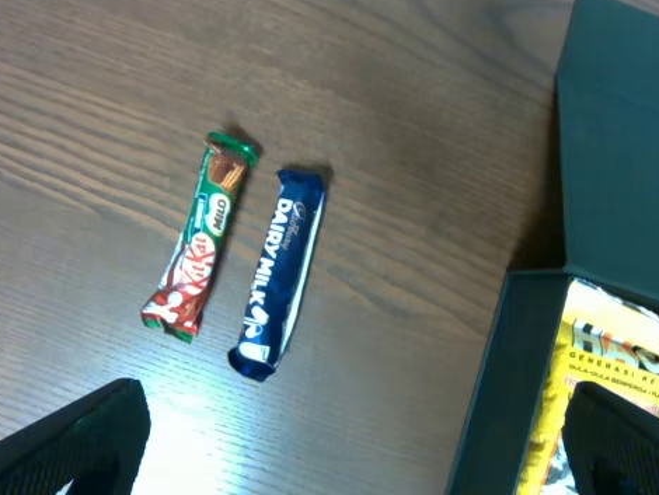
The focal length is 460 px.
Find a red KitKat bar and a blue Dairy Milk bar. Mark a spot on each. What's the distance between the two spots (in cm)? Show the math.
Red KitKat bar: pixel (199, 236), depth ≈ 29.9 cm
Blue Dairy Milk bar: pixel (275, 271), depth ≈ 30.3 cm
Gap in the image plane ≈ 5.4 cm
Depth gap = 30.3 - 29.9 = 0.4 cm
Straight-line distance = √(gap in the image plane² + depth gap²) = √(5.4² + 0.4²) = 5.4 cm
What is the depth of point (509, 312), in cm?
33.0
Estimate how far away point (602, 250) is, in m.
0.276
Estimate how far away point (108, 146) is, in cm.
32.3
